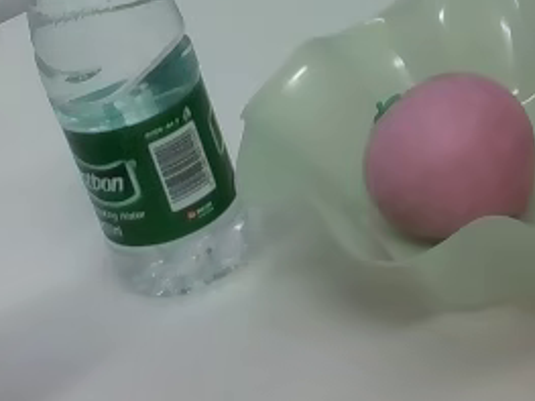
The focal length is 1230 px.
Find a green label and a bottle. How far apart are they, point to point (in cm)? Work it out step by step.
Green label: pixel (159, 176), depth ≈ 47.2 cm
Bottle: pixel (114, 53), depth ≈ 45.8 cm
Difference in the image plane ≈ 5.0 cm
Depth difference = 47.2 − 45.8 = 1.4 cm
Total distance = √(difference in the image plane² + depth difference²) = √(5.0² + 1.4²) = 5.2 cm
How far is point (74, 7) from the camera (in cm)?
45.5
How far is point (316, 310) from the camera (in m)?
0.464
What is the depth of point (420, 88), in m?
0.477
